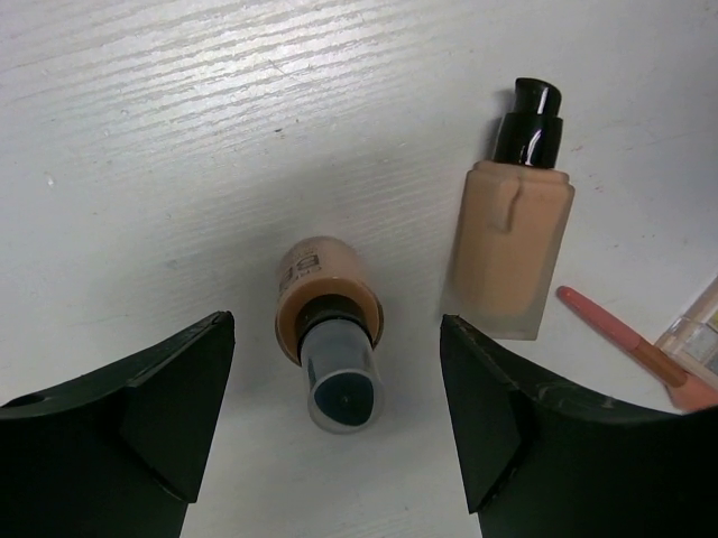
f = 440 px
Operator: Work out how far the round tan foundation bottle at (329,300) is from the camera's viewpoint. Use millimetres. Roughly is fine. Answer in JSON.
Robot: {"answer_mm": 137}
Operator: How much farther off is the point at (301,481) than the point at (664,45)? Use millimetres. Roughly is fine. Answer in JSON.
Robot: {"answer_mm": 46}
Operator: Work out how far the square beige foundation bottle at (512,252) is from the camera's viewpoint. Use millimetres. Roughly is fine. Answer in JSON.
Robot: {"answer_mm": 170}
Operator: Need depth of the point at (210,388) from the camera. Use millimetres. Roughly is fine. Answer in JSON.
Robot: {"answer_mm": 127}
